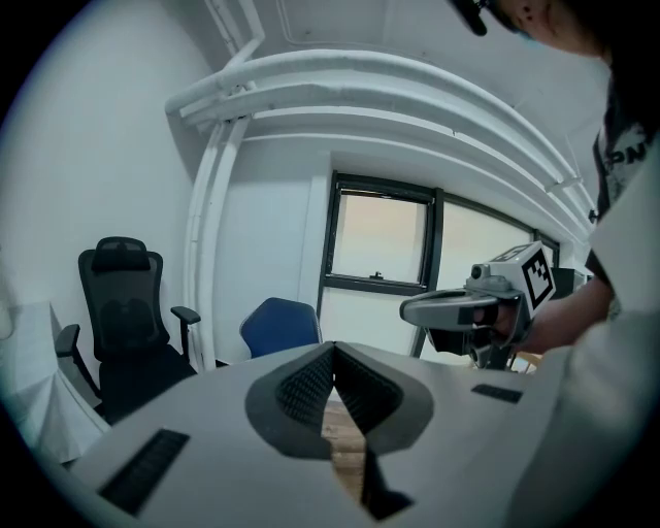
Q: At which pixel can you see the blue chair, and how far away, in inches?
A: (281, 324), 27 inches
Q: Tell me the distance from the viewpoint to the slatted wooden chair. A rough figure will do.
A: not visible
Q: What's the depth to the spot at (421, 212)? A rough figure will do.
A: 40 inches
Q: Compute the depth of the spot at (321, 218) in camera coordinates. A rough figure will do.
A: 33 inches
